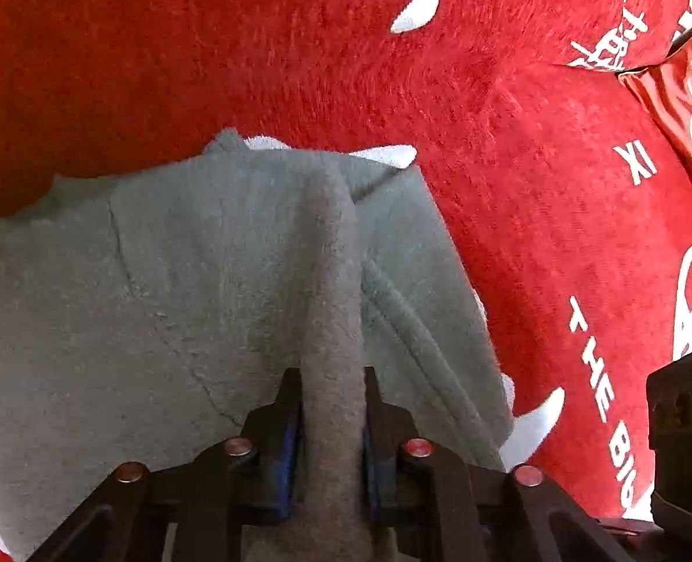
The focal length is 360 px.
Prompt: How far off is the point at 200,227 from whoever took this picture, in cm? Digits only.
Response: 16.2

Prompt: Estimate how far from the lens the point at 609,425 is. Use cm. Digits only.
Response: 21.0

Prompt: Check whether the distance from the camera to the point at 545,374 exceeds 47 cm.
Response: no

